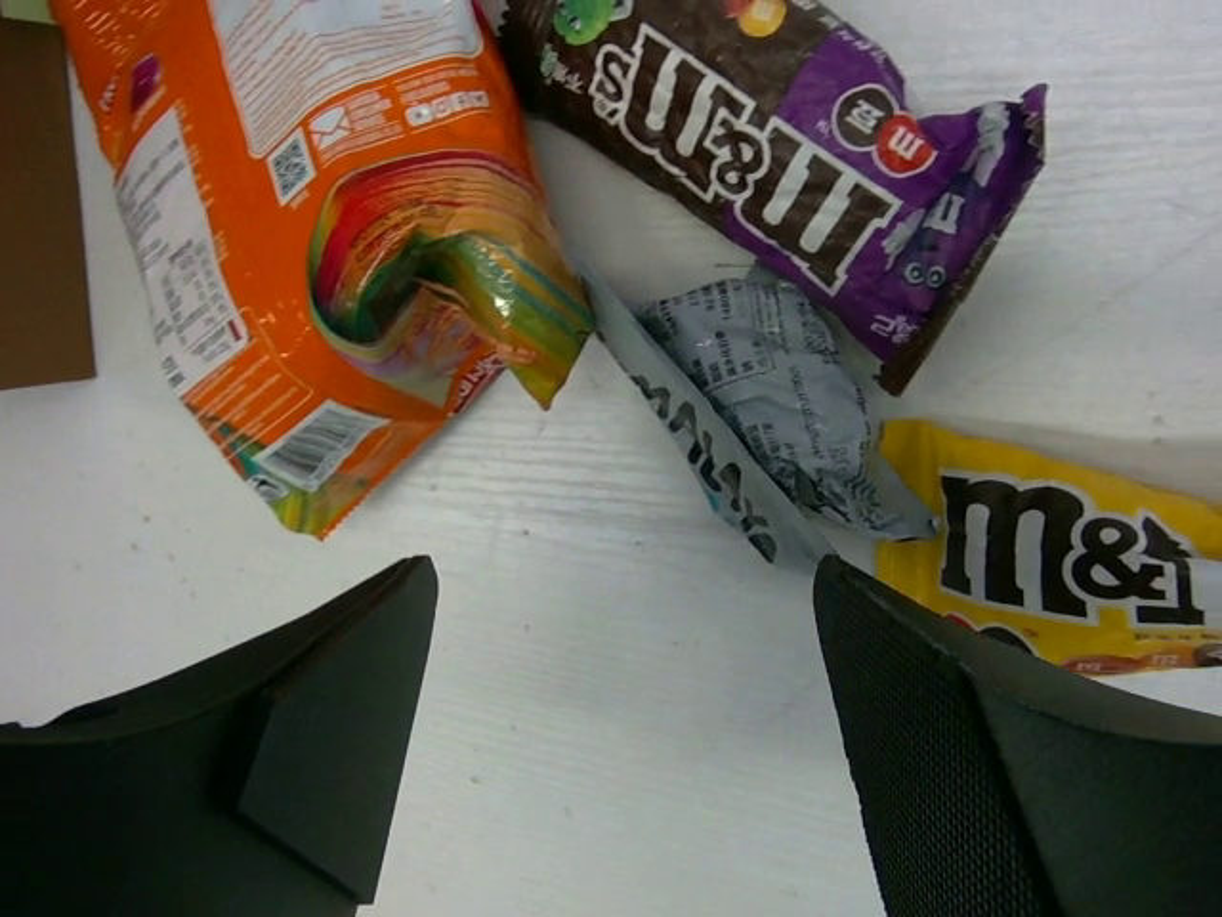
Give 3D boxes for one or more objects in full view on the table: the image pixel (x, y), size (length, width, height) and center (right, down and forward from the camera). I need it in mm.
crumpled gray candy wrapper: [715, 381]; [84, 38, 31]; [34, -12, 167] mm

